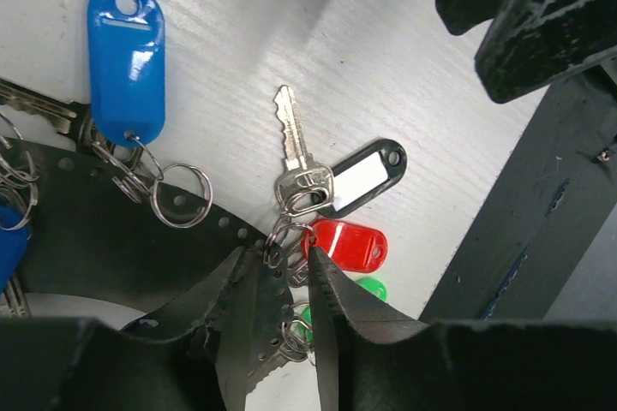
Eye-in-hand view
Judged by distance to the camera, the blue-tagged key @ (124,34) versus the red tag @ (354,244) is closer.
Compared with the blue-tagged key @ (124,34), the jaws are further to the right in the image.
For the blue-tagged key @ (124,34) to get to the silver key @ (306,179), it must be dragged across the image to the right.
direction to move the red tag @ (354,244) to reach the blue-tagged key @ (124,34), left or right: left
Vertical direction in the photo, the red tag @ (354,244) to the blue-tagged key @ (124,34): up.
Vertical direction in the photo, the blue-tagged key @ (124,34) to the silver key @ (306,179): down.
